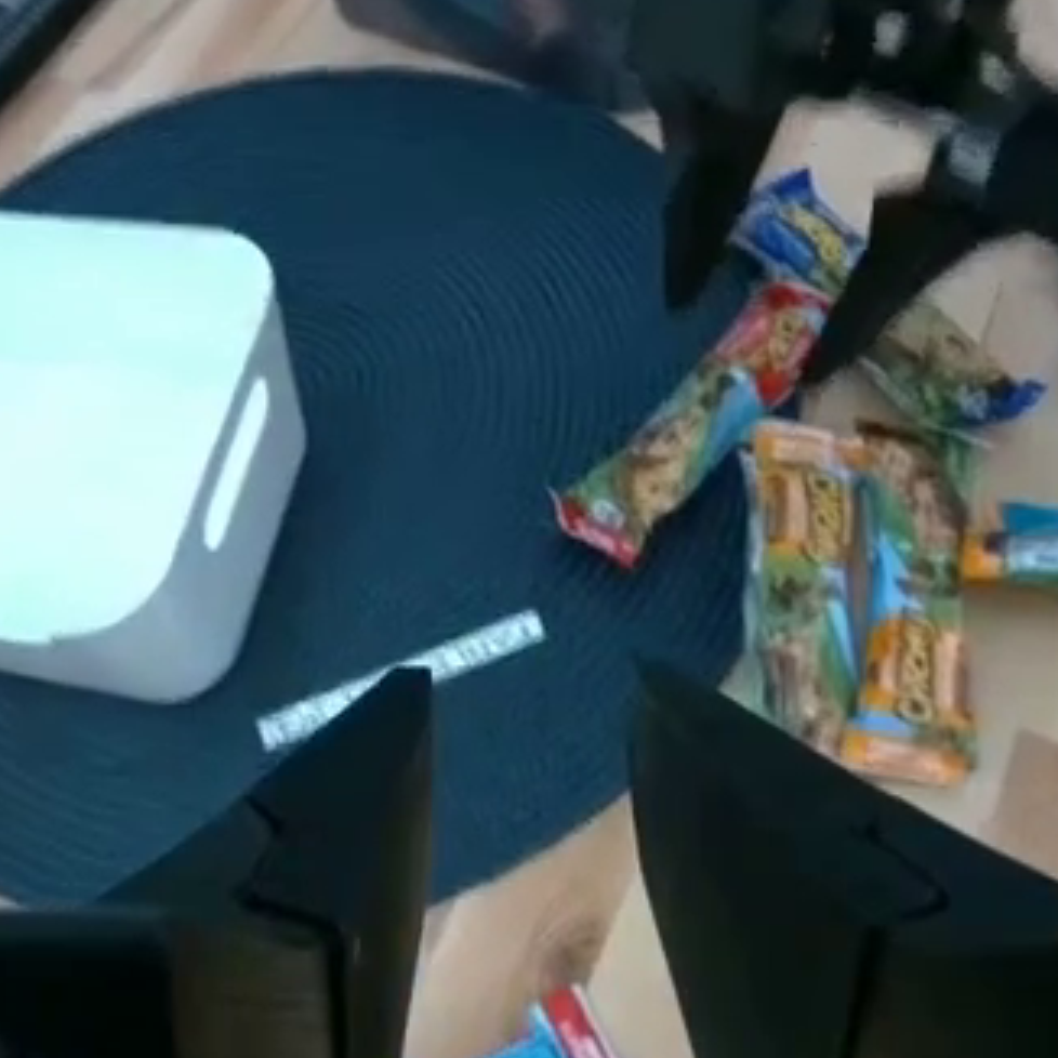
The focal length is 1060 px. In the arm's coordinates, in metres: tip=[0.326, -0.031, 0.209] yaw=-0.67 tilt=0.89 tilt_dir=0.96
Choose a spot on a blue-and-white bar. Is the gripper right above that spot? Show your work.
Blue-and-white bar: at (530, 1056)
Where the gripper would land: (542, 991)
Error right in the image ≈ -0.004 m
Error up in the image ≈ -0.017 m
Image right, in the arm's axes = (cos(yaw), sin(yaw)) = (cos(-0.67), sin(-0.67)) = (0.784, -0.621)
Image up, in the arm's axes = (-sin(yaw), cos(yaw)) = (0.621, 0.784)
Move = error right × image right + error up × image up = -0.004 × (0.784, -0.621) + (-0.017) × (0.621, 0.784) = (-0.014, -0.011) m
Goal = tip + move = (0.326, -0.031) + (-0.014, -0.011) = (0.312, -0.042) m
Length of the move = √((-0.014)² + (-0.011)²) = 0.018 m
Lined up (within 0.02 m)? 0.018 < 0.02, so yes
